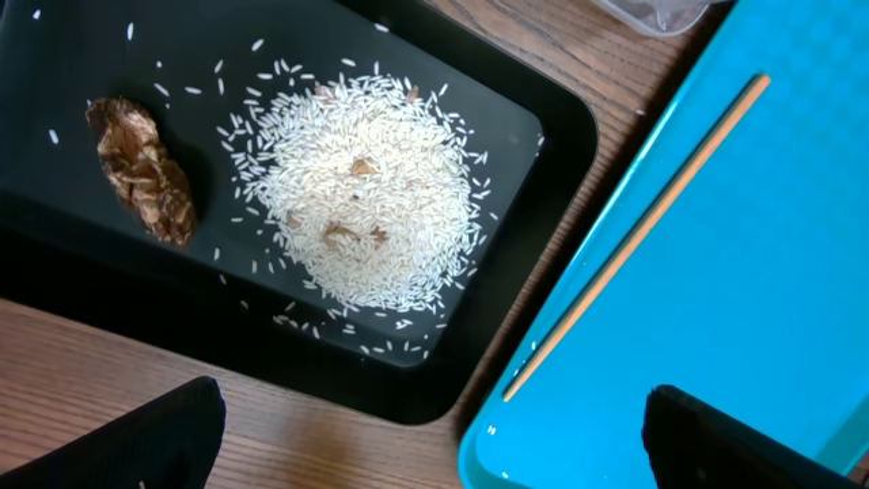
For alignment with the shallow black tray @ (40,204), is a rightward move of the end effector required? No.
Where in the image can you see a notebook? Notebook not found.
